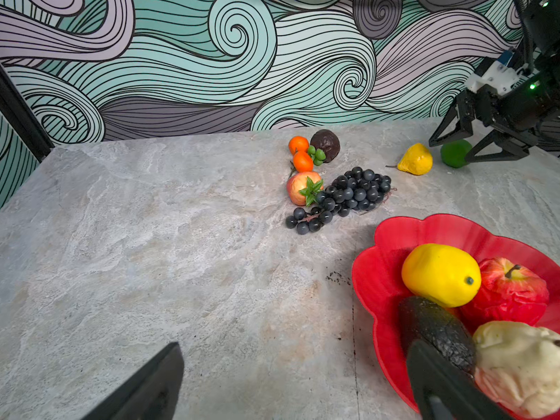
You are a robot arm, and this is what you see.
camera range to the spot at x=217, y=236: 35.4 cm
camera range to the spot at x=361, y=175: 36.9 cm
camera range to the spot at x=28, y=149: 53.5 cm
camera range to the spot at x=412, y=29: 55.7 cm
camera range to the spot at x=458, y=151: 46.5 cm
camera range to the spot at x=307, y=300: 28.1 cm
